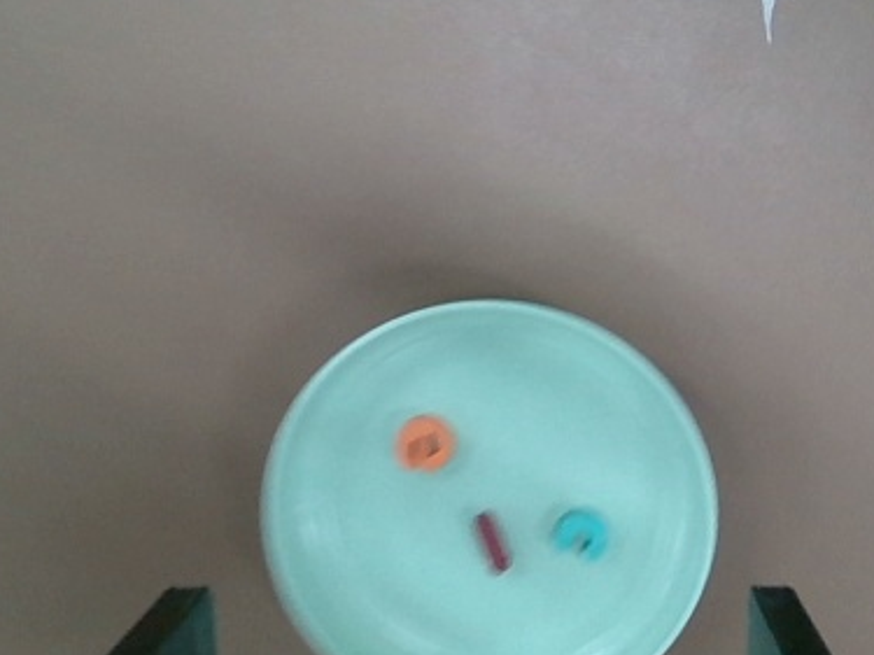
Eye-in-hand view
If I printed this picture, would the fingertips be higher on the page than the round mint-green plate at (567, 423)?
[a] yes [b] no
b
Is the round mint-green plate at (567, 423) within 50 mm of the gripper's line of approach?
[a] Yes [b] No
a
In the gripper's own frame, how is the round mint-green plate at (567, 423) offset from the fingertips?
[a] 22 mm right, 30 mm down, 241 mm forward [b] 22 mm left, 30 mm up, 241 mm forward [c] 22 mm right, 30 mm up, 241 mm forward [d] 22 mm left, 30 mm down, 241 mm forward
a
